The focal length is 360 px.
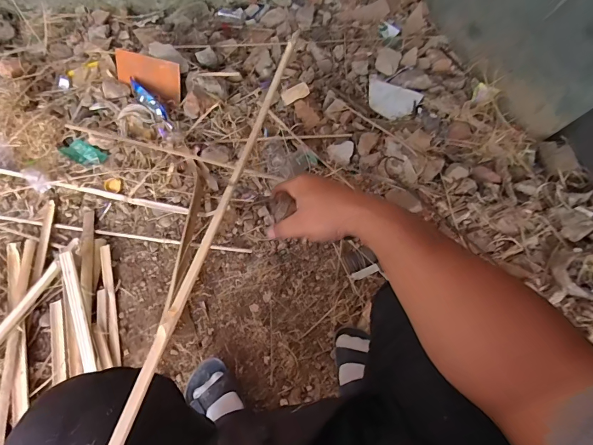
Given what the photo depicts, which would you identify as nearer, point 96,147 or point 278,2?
point 96,147

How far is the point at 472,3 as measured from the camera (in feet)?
3.743

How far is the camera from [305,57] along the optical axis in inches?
44.92

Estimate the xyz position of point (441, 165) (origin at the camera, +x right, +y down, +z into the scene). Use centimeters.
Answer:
(37.8, -15.0, 95.3)

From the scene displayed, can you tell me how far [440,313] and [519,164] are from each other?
852 mm

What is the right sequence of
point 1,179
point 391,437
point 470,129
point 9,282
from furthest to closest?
point 470,129
point 1,179
point 9,282
point 391,437

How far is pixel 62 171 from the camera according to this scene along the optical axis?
0.895 m

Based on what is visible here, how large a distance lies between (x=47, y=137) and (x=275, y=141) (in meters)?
0.596

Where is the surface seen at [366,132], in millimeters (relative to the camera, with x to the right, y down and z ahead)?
(190, -247, 996)

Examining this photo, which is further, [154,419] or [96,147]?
[96,147]

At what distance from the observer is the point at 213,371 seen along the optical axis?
0.728m

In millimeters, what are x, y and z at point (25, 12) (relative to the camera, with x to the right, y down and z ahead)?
(-877, -679, 1137)

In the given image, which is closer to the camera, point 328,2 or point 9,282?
point 9,282

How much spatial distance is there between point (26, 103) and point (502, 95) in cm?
134.9

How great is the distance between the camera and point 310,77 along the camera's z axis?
1099 mm

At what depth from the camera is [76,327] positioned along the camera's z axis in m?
0.740

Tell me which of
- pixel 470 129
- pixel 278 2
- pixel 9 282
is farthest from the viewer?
pixel 278 2

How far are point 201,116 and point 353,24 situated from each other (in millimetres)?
649

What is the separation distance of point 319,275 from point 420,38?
90.2cm

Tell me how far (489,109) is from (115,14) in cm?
123.0

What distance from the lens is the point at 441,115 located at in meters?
1.067

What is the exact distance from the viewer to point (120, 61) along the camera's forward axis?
0.994m

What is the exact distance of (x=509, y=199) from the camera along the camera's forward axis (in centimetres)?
89.7
